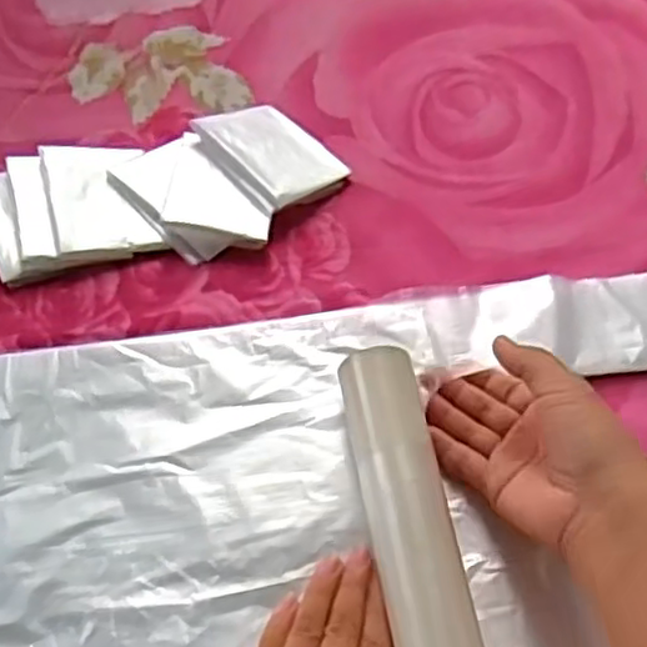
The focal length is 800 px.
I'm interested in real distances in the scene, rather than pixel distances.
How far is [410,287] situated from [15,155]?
251 millimetres

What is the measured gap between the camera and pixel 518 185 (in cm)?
53.1

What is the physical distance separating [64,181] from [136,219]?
0.050 meters

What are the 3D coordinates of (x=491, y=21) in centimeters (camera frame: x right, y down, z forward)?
(12.2, -21.5, 61.2)

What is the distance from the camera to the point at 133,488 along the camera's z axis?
40.6cm

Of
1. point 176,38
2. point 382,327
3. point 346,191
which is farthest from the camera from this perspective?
point 176,38

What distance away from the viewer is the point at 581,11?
616 mm

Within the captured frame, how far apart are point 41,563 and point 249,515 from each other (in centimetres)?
10.2

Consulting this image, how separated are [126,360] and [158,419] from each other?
39 mm

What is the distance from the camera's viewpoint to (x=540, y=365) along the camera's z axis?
37.8 centimetres

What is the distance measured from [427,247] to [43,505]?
26.6 centimetres

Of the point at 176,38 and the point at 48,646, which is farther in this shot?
the point at 176,38

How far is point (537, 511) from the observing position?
0.355 meters

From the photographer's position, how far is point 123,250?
1.592 ft

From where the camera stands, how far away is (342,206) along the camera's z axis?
0.517 m

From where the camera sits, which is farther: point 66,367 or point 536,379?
point 66,367

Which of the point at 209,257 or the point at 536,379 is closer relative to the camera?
the point at 536,379

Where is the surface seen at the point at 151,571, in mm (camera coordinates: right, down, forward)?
(-84, 121, 380)

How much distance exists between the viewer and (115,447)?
417mm

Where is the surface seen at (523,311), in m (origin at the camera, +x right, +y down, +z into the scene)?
(0.114, -0.006, 0.460)

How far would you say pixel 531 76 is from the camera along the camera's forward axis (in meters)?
0.584

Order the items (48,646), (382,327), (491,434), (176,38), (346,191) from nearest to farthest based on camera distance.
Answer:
(48,646)
(491,434)
(382,327)
(346,191)
(176,38)

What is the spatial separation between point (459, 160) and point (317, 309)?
151 mm
